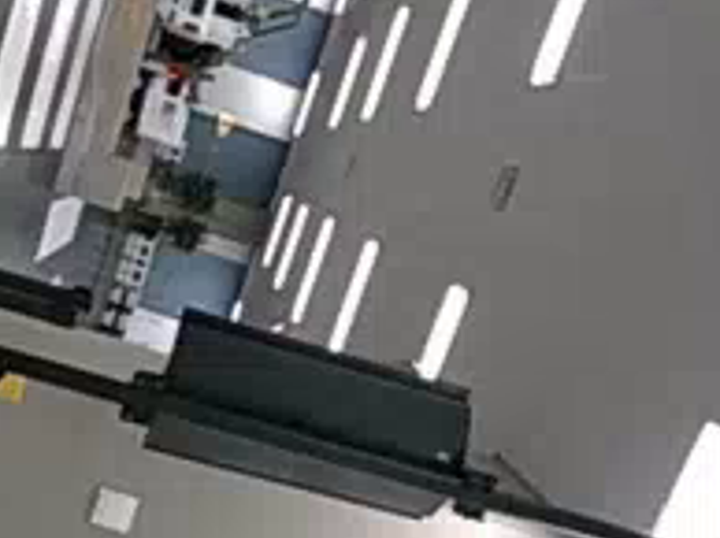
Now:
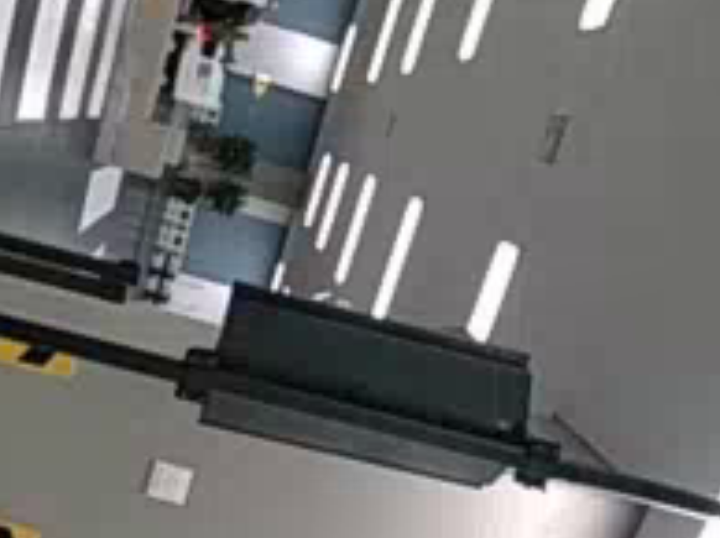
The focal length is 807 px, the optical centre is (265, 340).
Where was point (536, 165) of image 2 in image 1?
[487, 211]
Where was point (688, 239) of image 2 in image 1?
[627, 285]
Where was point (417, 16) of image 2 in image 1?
[378, 66]
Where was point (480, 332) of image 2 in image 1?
[429, 371]
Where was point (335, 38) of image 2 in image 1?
[299, 84]
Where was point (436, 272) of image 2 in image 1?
[388, 313]
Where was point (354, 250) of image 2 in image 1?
[310, 290]
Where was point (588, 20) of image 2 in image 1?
[538, 75]
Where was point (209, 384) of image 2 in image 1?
[154, 406]
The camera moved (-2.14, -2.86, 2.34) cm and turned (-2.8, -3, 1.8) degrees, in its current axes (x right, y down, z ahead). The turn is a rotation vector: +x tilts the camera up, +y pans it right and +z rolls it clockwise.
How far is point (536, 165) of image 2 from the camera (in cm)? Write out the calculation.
Match in image 1: (487, 211)
Lens distortion: small
With the camera's turn undone = (487, 211) rotated by (2.8, 3, -1.8) degrees = (531, 160)
Disparity in x = 531 - 536 = -5 px, too small to triangulate
Depth ≈ 424.9 cm
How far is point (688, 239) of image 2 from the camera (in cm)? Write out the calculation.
Match in image 1: (627, 285)
Lens distortion: small
With the camera's turn undone = (627, 285) rotated by (2.8, 3, -1.8) degrees = (678, 231)
Disparity in x = 678 - 688 = -10 px
Pixels from centre = 678 - 265 = 413 px
Depth = (focal length · move right - pixels from centre · move ahead) / disparity = (807 · (-2.14) - 413 · 2.34) / (-10) = (-1726.98 - 966.42) / (-10) = -2693.4 / (-10) = 269.3 cm
